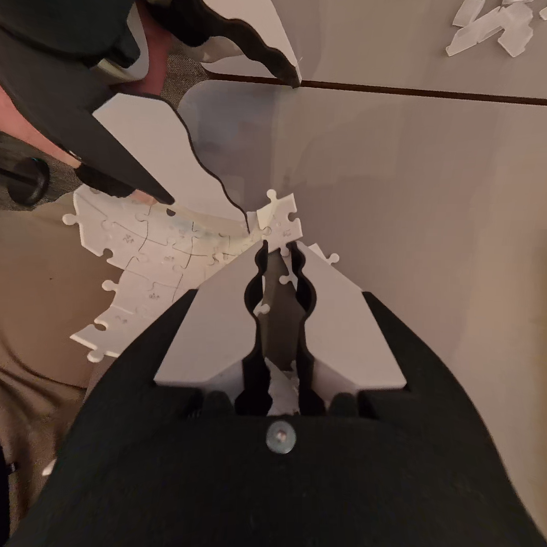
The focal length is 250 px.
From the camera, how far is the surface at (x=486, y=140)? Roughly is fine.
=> 13 cm
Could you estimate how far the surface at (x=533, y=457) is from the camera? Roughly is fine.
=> 12 cm
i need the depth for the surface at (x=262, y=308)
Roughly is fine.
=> 16 cm
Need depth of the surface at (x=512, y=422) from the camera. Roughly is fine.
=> 12 cm
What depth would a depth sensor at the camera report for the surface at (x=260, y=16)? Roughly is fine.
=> 12 cm
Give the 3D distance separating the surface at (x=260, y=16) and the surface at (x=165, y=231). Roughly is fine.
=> 12 cm
